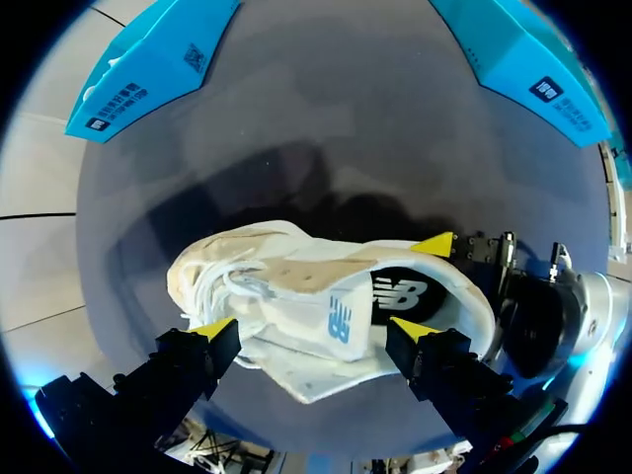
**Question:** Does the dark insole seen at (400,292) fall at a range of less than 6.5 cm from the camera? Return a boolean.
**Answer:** false

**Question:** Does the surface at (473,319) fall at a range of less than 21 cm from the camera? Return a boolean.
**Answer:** true

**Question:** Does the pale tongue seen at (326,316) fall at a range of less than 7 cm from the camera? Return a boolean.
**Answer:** false

